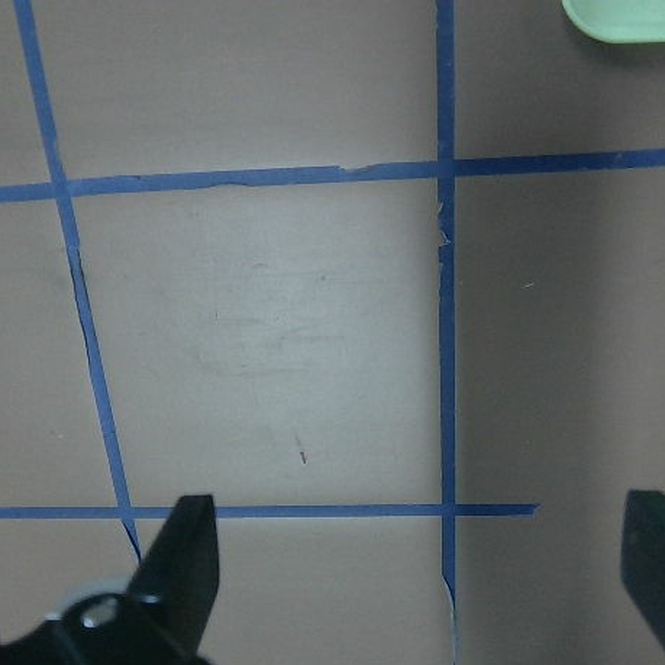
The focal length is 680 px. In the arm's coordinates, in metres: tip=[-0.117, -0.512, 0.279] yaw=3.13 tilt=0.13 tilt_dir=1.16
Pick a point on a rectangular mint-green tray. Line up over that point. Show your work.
Rectangular mint-green tray: at (610, 28)
Spot straight below the gripper: (420, 263)
Error right in the image ≈ 0.103 m
Error up in the image ≈ 0.131 m
Image right, in the arm's axes = (cos(yaw), sin(yaw)) = (cos(3.13), sin(3.13)) = (-1.000, 0.012)
Image up, in the arm's axes = (-sin(yaw), cos(yaw)) = (-0.012, -1.000)
Move = error right × image right + error up × image up = 0.103 × (-1.000, 0.012) + 0.131 × (-0.012, -1.000) = (-0.105, -0.130) m
Goal = tip + move = (-0.117, -0.512) + (-0.105, -0.130) = (-0.222, -0.642) m
Length of the move = √((-0.105)² + (-0.130)²) = 0.167 m
Lined up before the move (within 0.02 m)? 0.167 ≥ 0.02, so no
